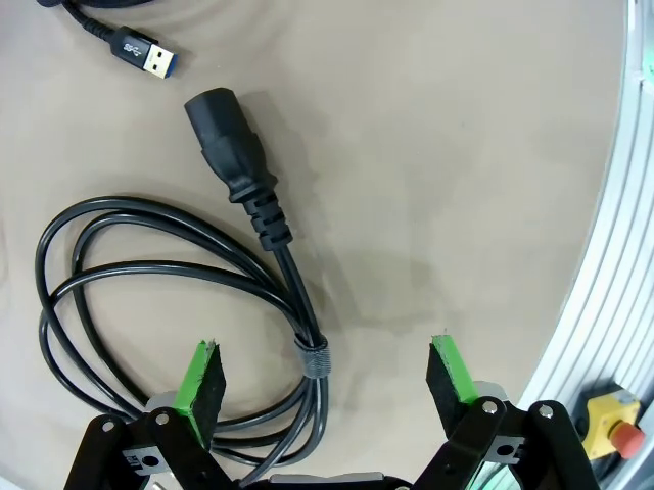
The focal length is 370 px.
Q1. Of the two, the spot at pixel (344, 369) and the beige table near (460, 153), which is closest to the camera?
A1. the beige table near (460, 153)

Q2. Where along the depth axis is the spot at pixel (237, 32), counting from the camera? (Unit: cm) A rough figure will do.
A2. about 13 cm

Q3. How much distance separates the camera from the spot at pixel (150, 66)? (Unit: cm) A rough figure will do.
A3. about 13 cm

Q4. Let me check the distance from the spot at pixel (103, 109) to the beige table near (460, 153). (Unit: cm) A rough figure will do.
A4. about 16 cm

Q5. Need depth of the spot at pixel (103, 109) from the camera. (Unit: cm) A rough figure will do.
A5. about 14 cm

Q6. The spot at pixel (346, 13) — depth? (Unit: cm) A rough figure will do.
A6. about 13 cm

